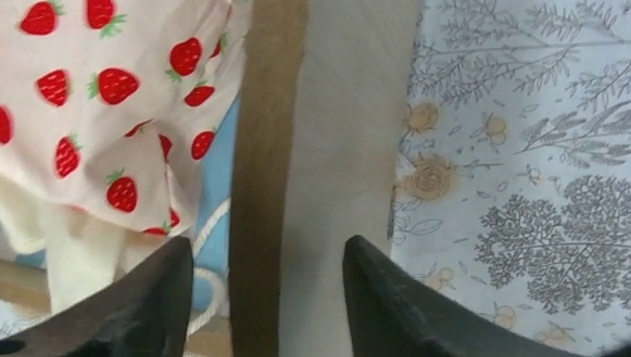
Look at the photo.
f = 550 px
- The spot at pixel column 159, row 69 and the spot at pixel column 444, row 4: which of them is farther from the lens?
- the spot at pixel column 444, row 4
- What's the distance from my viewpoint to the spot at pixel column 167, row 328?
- about 12.0 centimeters
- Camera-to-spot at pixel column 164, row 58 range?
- about 22.3 centimeters
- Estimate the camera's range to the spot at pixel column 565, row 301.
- about 33.7 centimeters
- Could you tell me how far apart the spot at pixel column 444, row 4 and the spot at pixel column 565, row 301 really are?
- about 19.7 centimeters
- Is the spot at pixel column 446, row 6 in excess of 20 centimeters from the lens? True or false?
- true
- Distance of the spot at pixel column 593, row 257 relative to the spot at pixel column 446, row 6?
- about 17.6 centimeters
